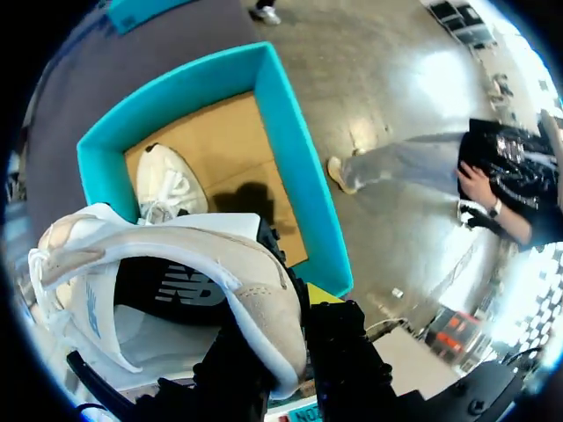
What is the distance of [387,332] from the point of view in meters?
1.754

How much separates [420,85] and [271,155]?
2.267 metres

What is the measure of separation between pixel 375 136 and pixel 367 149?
0.142 metres

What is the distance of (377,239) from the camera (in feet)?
4.772

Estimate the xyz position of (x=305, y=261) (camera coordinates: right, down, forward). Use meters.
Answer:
(0.024, 0.093, 0.372)

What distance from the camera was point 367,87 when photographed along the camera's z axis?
3.795ft

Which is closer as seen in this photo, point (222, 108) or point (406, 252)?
point (222, 108)

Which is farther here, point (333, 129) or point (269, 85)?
point (333, 129)

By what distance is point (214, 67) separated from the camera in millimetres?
163

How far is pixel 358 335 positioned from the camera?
64mm

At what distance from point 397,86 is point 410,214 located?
1.263 m

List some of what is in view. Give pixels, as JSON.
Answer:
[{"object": "shoe", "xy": [168, 273]}]

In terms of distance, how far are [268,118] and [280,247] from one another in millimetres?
236

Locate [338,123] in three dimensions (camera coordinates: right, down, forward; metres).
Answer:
(0.308, -0.645, 1.148)

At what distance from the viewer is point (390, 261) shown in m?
1.568

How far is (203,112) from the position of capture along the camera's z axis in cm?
26.3

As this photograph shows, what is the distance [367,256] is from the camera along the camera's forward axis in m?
1.453

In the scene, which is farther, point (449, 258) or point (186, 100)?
point (449, 258)
